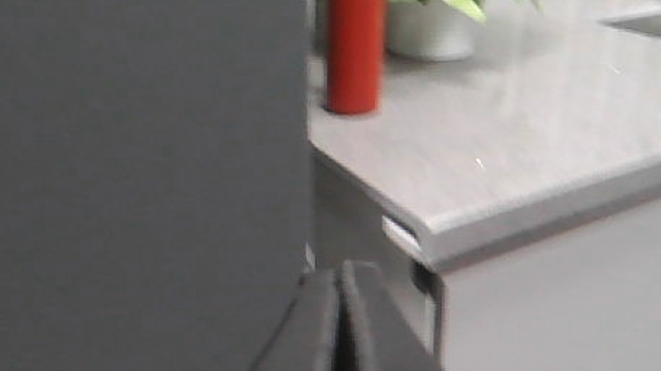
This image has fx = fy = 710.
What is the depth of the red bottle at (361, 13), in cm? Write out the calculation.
True span ≈ 7.0 cm
Edge pixels: (326, 13), (384, 14)
Apparent span = √((384 − 326)² + (14 − 13)²) = 58 px
Distance from the camera = focal length × true span / apparent span = 710 × 7.0 / 58 = 85.7 cm
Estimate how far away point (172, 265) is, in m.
0.423
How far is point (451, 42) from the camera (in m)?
1.103
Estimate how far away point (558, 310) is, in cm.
77.0
